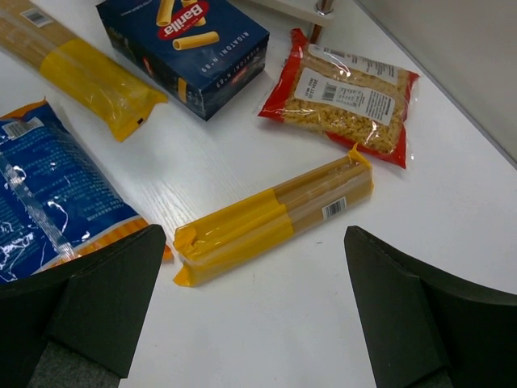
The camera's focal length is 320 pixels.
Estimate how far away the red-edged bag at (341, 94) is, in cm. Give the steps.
Real span ≈ 19.3 cm
Edge pixels: (282, 73), (406, 118)
Span in the image = sqrt((406 - 282)^2 + (118 - 73)^2) = 132 px
Distance from the camera = focal length * real span / span in the image = 320 * 19.3 / 132 = 46.8 cm
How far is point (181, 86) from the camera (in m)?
0.421
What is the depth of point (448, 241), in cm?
45.0
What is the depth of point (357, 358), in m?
0.378
